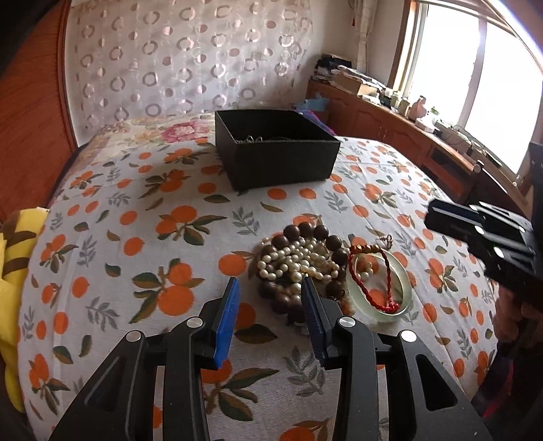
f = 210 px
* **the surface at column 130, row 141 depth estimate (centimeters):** 81.9
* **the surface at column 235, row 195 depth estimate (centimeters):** 21.8
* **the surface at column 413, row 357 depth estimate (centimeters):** 5.0
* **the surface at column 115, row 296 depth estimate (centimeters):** 12.4
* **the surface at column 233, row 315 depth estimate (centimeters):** 9.5
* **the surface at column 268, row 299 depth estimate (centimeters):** 14.6
